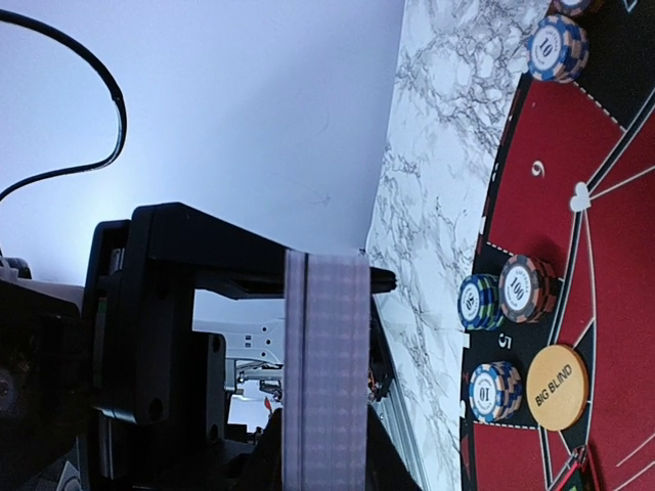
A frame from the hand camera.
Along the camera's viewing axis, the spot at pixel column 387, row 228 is 53.5 cm out.
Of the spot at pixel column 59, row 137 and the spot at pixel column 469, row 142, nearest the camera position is the spot at pixel column 469, row 142.
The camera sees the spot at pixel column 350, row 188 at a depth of 65.7 cm.
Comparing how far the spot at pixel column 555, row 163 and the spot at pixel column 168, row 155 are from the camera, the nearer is the spot at pixel column 555, row 163.
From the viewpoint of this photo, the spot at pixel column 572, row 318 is 15.2 cm away.
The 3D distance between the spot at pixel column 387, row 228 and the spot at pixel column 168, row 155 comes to 42.0 cm.
